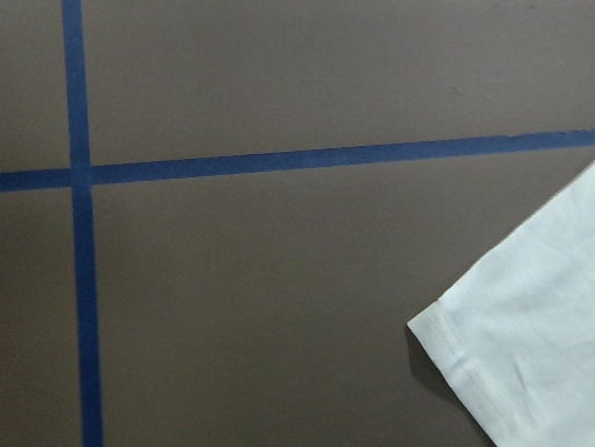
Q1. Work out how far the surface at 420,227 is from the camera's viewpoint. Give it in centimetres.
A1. 24.7

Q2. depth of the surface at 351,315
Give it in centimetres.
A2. 24.4

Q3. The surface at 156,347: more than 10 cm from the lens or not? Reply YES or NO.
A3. YES

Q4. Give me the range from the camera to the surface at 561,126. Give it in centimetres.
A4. 25.1

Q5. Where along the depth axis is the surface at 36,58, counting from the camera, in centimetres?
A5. 25.0

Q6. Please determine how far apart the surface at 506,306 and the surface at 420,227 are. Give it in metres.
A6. 0.054

